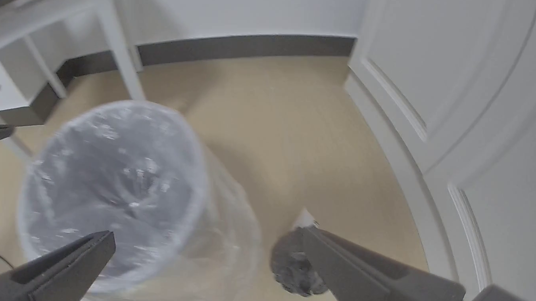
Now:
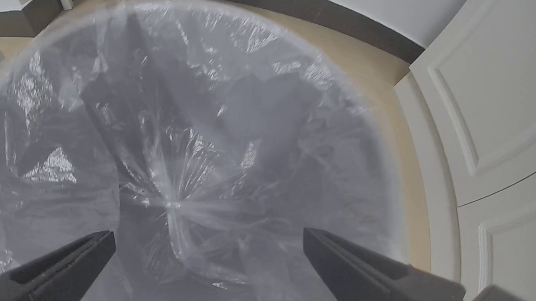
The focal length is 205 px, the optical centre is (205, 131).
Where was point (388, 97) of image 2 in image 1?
[340, 97]
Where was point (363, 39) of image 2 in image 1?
[307, 53]
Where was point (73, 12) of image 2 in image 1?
[67, 99]
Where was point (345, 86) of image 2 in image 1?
[182, 129]
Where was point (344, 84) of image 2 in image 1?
[182, 127]
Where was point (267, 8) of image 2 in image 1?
[215, 57]
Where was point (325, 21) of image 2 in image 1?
[267, 51]
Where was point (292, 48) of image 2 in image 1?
[158, 117]
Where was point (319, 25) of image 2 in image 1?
[263, 56]
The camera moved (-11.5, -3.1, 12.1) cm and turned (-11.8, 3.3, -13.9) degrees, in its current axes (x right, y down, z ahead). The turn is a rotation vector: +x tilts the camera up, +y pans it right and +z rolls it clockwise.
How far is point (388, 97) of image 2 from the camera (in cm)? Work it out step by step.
Match in image 1: (340, 97)
Lens distortion: too large to triangulate
Depth ≈ 47.5 cm
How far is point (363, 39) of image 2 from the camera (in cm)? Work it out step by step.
Match in image 1: (307, 53)
Lens distortion: too large to triangulate
Depth ≈ 59.5 cm
